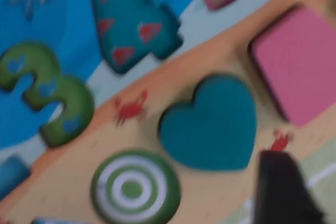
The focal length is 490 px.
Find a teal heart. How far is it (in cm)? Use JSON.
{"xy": [211, 123], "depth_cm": 18.0}
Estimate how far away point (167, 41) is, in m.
0.180
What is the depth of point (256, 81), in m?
0.181
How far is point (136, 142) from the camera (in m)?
0.190
